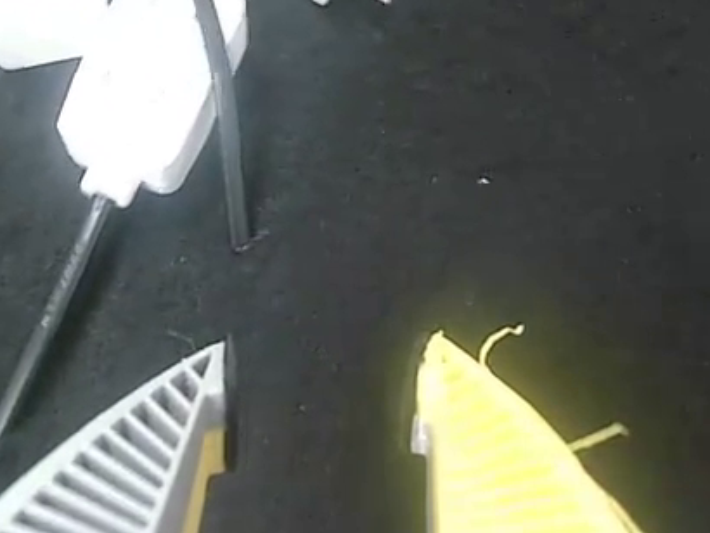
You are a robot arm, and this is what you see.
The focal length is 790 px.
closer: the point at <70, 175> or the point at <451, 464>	point at <451, 464>
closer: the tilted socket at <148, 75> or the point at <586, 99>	tilted socket at <148, 75>
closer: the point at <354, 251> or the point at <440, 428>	point at <440, 428>
